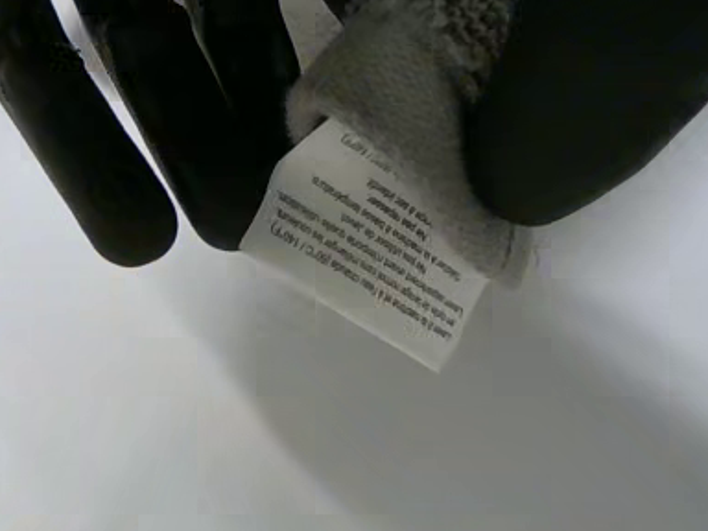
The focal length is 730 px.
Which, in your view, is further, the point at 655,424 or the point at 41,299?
the point at 41,299

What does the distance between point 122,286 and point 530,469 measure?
0.591 ft

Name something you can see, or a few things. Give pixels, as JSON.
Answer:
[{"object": "label", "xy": [371, 249]}]

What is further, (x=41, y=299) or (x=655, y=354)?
(x=41, y=299)

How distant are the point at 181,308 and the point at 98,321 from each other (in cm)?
4.6

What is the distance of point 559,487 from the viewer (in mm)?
203

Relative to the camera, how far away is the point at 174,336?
0.907 ft

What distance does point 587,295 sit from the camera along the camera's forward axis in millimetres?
212

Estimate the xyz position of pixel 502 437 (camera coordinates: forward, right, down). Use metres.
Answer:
(0.212, 0.043, 0.050)

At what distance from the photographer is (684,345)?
19.9 cm

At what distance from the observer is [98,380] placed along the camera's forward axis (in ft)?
0.945

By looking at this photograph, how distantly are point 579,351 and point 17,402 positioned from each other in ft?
0.770

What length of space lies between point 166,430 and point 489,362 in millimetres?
123

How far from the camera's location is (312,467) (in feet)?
0.775

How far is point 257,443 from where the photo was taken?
9.75 inches

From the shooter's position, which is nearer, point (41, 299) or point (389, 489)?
point (389, 489)

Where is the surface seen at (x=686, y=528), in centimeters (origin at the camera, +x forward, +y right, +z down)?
(18.9, 8.5, 6.7)

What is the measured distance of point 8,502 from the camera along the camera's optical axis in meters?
0.292
